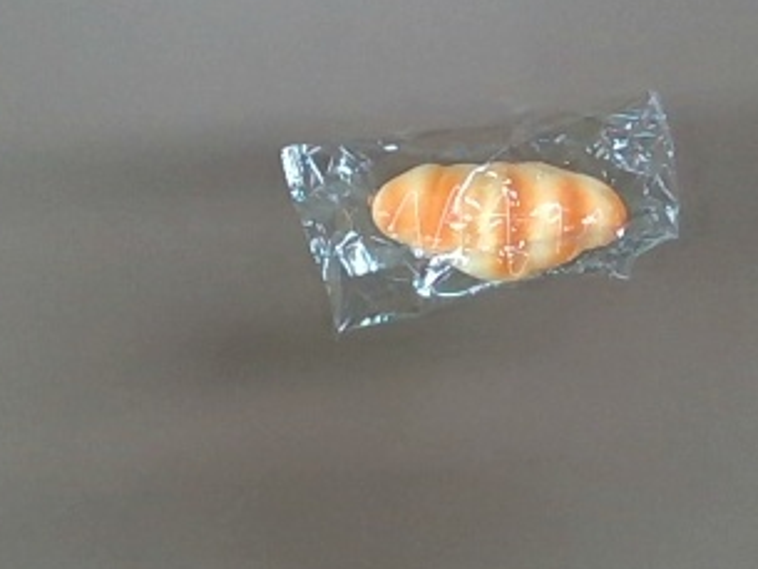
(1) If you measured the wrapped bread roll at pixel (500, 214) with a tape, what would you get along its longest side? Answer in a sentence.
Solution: Taking its longest dimension, the wrapped bread roll at pixel (500, 214) measures about 0.133m.
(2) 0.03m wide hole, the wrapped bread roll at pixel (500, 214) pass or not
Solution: No.
